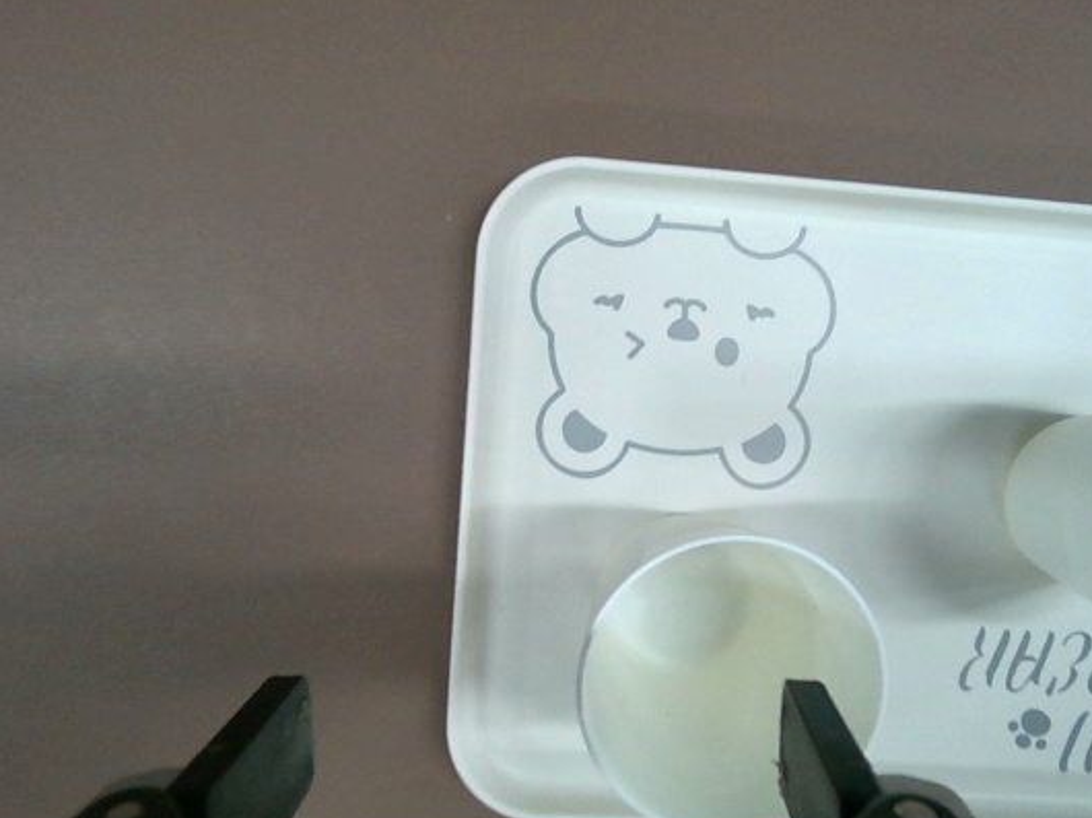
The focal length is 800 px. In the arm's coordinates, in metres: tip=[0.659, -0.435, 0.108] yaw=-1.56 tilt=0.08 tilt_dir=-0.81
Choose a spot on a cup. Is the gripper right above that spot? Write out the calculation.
Cup: pixel (728, 617)
Going straight down, the gripper lands at: (548, 593)
Gap right in the image ≈ 0.062 m
Gap up in the image ≈ -0.011 m
Image right, in the arm's axes = (cos(yaw), sin(yaw)) = (cos(-1.56), sin(-1.56)) = (0.011, -1.000)
Image up, in the arm's axes = (-sin(yaw), cos(yaw)) = (1.000, 0.011)
Move = gap right × image right + gap up × image up = 0.062 × (0.011, -1.000) + (-0.011) × (1.000, 0.011) = (-0.010, -0.062) m
Target = tip + move = (0.659, -0.435) + (-0.010, -0.062) = (0.649, -0.497) m
Distance to move = √((-0.010)² + (-0.062)²) = 0.063 m
Lined up (within 0.02 m)? 0.063 ≥ 0.02, so no
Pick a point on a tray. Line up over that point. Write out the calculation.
Tray: pixel (821, 365)
Going straight down, the gripper lands at: (548, 593)
Gap right in the image ≈ 0.095 m
Gap up in the image ≈ 0.075 m
Image right, in the arm's axes = (cos(yaw), sin(yaw)) = (cos(-1.56), sin(-1.56)) = (0.011, -1.000)
Image up, in the arm's axes = (-sin(yaw), cos(yaw)) = (1.000, 0.011)
Move = gap right × image right + gap up × image up = 0.095 × (0.011, -1.000) + 0.075 × (1.000, 0.011) = (0.076, -0.094) m
Target = tip + move = (0.659, -0.435) + (0.076, -0.094) = (0.735, -0.529) m
Distance to move = √(0.076² + (-0.094)²) = 0.121 m
Lined up before moving (within 0.02 m)? 0.121 ≥ 0.02, so no
